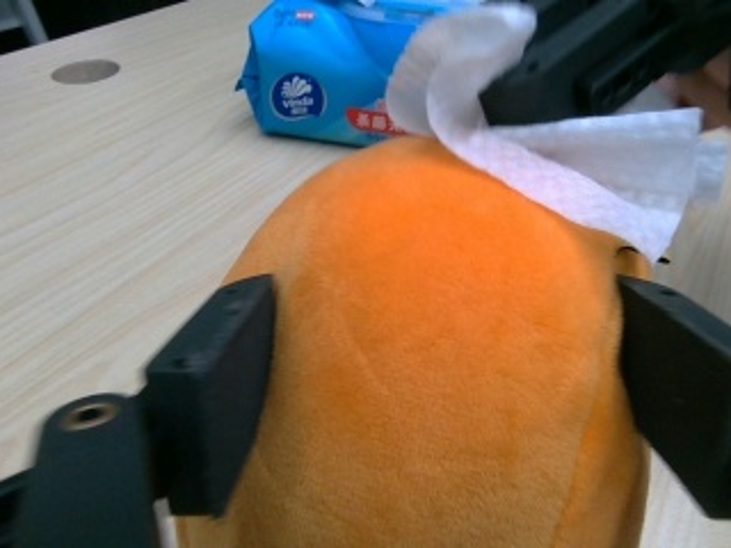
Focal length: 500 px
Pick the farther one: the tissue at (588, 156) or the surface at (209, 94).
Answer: the surface at (209, 94)
